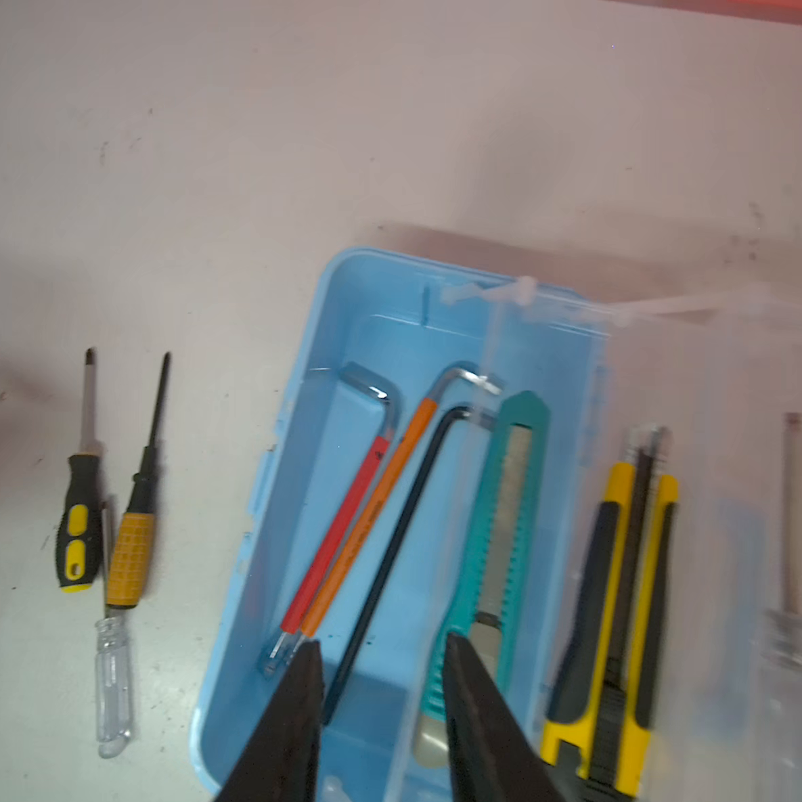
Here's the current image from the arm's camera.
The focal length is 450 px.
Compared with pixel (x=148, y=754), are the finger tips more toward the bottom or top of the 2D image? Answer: top
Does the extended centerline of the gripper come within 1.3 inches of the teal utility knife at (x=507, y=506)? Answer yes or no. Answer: no
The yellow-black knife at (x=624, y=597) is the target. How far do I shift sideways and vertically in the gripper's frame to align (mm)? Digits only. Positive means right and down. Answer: [108, 69]
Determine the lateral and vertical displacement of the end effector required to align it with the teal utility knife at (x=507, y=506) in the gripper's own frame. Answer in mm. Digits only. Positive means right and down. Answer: [63, 46]
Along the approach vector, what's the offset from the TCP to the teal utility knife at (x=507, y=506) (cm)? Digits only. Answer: 10.5
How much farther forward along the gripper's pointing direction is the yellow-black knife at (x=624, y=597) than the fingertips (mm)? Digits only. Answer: 76
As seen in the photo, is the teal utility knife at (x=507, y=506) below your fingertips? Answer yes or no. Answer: no
